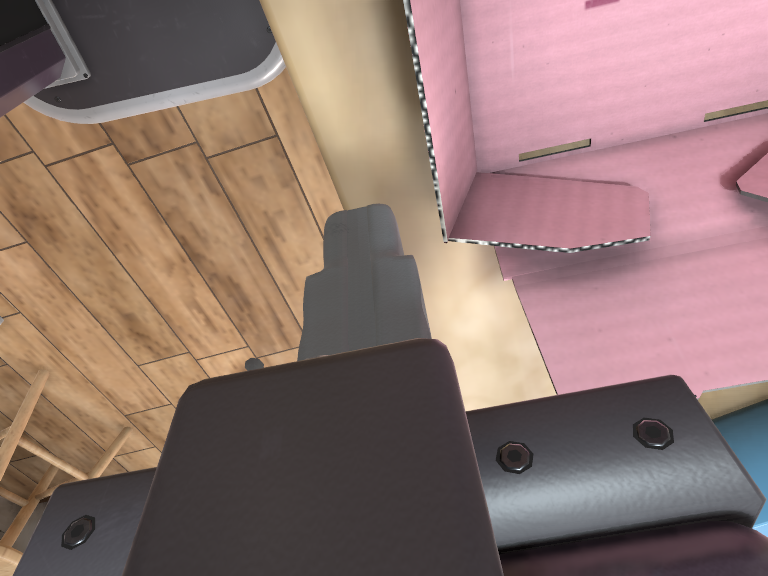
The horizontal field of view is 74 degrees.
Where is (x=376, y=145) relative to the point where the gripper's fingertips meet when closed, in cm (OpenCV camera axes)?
(0.2, -4.6, 5.3)

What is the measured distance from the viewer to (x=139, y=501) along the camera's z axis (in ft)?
0.240

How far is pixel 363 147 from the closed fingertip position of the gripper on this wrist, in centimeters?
7.0

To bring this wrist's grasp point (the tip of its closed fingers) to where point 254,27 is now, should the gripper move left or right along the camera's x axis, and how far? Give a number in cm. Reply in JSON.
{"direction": "left", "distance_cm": 17.1}

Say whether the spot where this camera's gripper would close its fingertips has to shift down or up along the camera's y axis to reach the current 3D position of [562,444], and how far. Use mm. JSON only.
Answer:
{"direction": "down", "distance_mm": 33}

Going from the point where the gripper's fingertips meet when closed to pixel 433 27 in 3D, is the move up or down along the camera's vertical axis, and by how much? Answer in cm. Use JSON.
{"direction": "up", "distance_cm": 6.5}

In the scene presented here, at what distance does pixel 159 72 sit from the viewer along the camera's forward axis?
0.726 metres

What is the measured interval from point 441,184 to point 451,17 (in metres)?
0.055

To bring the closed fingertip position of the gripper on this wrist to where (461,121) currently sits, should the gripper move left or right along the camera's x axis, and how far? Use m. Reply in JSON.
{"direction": "right", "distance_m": 0.034}

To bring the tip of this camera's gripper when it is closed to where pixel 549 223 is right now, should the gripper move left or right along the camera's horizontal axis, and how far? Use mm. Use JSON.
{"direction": "right", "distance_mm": 65}

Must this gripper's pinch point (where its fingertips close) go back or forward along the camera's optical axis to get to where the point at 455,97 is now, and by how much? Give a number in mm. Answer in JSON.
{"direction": "forward", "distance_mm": 22}

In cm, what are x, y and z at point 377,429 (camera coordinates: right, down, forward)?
(-0.1, 1.3, 4.8)

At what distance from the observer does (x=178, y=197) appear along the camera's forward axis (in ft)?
3.661

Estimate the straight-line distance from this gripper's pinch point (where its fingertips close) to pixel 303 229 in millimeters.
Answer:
1048

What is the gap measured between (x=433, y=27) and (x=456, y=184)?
54 mm

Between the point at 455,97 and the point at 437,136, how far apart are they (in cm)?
2.6

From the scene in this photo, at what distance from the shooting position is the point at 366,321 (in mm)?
109

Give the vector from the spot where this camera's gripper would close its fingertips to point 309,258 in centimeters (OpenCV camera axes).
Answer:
(-17.5, -5.8, 107.6)

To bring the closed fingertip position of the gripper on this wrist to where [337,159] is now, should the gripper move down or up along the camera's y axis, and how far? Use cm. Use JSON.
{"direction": "up", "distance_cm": 4.1}

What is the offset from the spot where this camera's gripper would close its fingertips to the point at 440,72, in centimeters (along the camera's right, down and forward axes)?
(2.3, -5.5, 0.4)
